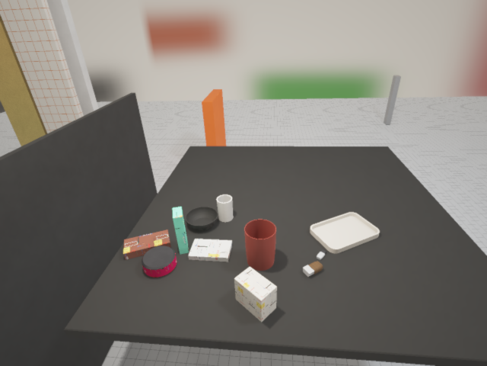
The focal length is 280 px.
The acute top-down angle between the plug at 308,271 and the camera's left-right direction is 31 degrees.
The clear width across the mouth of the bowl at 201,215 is 10 cm.
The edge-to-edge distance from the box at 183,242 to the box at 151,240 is 2 cm.
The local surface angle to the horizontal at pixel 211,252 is 1 degree.
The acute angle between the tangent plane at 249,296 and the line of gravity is 1 degree.
